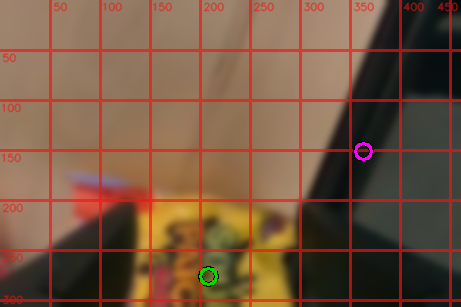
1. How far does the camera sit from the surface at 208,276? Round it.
about 14cm
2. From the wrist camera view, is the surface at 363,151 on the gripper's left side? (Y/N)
N
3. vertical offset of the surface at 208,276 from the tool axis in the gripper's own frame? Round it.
down: 3cm
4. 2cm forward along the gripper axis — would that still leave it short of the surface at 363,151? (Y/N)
Y
